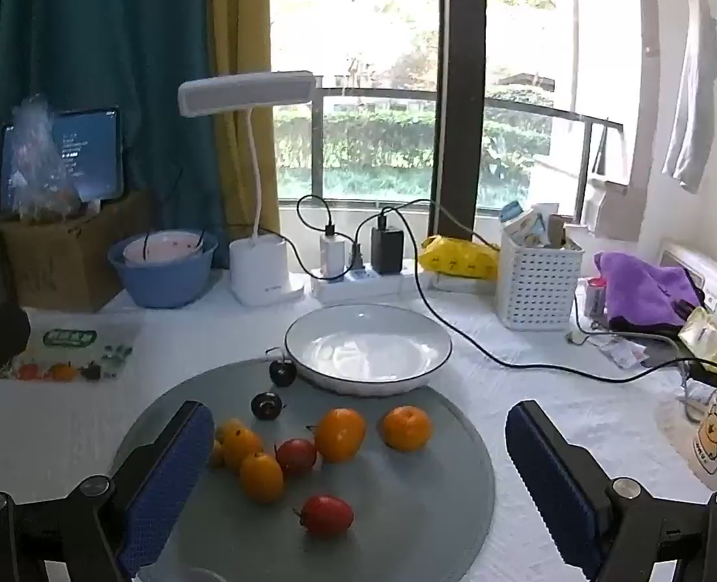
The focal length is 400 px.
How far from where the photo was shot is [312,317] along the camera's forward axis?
0.473 metres

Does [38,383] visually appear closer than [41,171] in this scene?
Yes

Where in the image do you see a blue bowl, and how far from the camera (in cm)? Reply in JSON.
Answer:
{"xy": [163, 270], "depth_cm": 47.1}

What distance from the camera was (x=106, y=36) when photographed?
19.01 inches

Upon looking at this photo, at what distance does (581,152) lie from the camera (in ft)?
6.374

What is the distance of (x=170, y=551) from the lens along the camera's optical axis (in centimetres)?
20.7

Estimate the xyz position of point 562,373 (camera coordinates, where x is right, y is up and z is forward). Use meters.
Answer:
(0.230, -0.093, 0.406)

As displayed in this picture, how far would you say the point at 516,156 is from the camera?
6.823ft

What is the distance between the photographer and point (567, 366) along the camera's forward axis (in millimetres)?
416

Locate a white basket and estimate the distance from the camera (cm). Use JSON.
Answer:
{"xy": [537, 283], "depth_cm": 47.1}

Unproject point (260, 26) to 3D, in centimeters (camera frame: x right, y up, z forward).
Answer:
(-13.2, 35.8, 44.7)

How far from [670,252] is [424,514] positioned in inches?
92.49

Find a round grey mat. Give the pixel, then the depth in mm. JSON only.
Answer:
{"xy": [397, 556], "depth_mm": 221}

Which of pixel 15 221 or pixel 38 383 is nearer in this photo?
pixel 38 383

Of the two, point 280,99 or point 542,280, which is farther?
point 542,280

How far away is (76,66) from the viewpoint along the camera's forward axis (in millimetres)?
490

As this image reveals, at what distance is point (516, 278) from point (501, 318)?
2.80 inches

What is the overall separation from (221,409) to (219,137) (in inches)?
15.85

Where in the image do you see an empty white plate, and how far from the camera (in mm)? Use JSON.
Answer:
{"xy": [368, 355], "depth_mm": 438}

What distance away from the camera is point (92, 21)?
0.456 metres

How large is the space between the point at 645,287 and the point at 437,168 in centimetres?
40.0

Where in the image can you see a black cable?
(494, 358)
